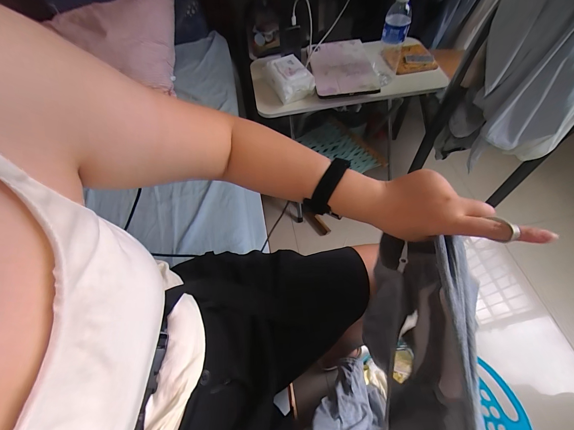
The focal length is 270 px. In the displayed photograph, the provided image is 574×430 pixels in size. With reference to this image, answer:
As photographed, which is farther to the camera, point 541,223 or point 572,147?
point 541,223

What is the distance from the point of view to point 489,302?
1.115m

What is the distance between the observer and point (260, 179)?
34.8 cm

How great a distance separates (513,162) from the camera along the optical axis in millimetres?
964

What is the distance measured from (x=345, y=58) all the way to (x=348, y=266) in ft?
2.187

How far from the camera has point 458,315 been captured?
264 mm

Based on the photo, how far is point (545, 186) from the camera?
1.149 m

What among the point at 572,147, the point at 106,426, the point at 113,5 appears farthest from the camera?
the point at 572,147

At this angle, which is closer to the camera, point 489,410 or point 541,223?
point 489,410

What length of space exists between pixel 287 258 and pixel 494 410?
0.605 metres

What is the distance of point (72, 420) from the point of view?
17.7 centimetres

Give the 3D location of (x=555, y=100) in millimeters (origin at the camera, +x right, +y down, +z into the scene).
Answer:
(589, -252, 595)

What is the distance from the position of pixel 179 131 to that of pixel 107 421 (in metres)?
0.242

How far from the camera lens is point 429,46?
111.1 centimetres

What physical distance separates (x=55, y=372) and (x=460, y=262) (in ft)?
1.199

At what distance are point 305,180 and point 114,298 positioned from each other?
0.236 m

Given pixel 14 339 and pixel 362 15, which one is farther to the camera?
pixel 362 15

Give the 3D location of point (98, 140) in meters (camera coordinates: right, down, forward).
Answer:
(-0.134, -0.053, 0.193)

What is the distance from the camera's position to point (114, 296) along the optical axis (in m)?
0.198

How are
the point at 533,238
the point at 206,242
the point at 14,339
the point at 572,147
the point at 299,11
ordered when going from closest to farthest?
1. the point at 14,339
2. the point at 533,238
3. the point at 206,242
4. the point at 299,11
5. the point at 572,147

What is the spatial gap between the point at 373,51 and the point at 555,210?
1020 mm

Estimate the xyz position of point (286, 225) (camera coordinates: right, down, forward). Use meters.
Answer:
(-0.003, 0.047, 1.208)

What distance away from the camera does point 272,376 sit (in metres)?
0.356
